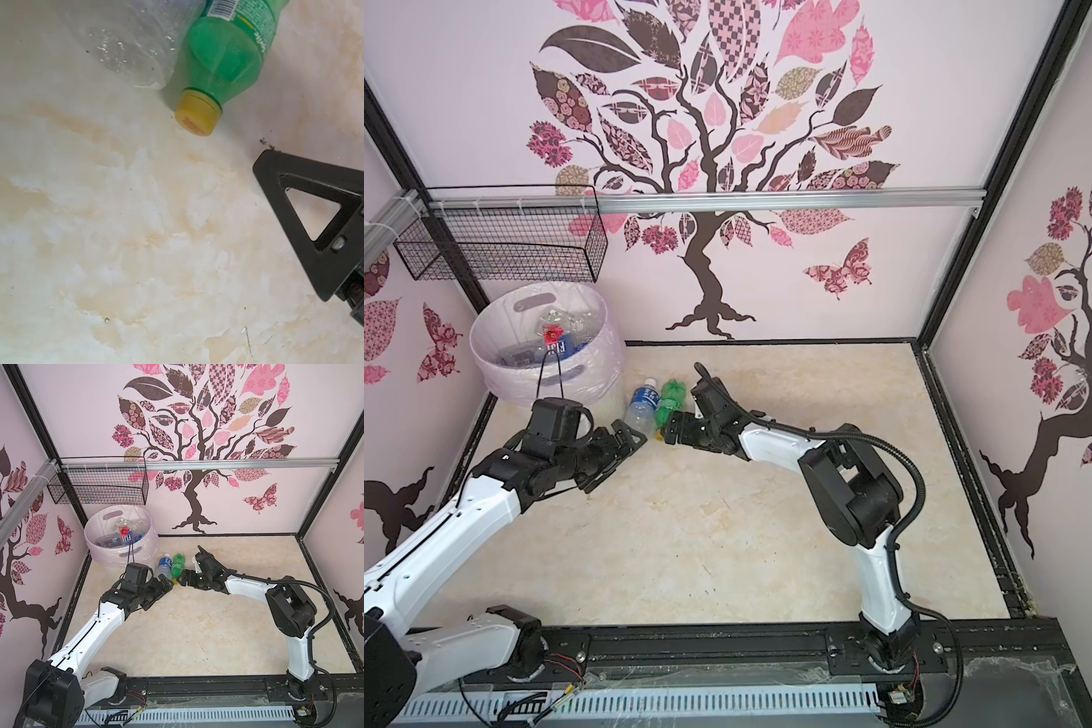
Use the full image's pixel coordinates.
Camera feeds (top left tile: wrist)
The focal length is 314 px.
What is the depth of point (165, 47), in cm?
19.1
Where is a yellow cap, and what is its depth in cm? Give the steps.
Position in the image: (198, 113)
Edge pixels: (179, 104), (216, 122)
Size in the image = sqrt((216 - 179)**2 + (122 - 104)**2) = 41 px
True size ~ 2.8 cm
Depth = focal length * true size / size in the image = 314 * 2.8 / 41 = 21.4 cm
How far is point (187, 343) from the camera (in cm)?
27.6
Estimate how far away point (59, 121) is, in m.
0.200
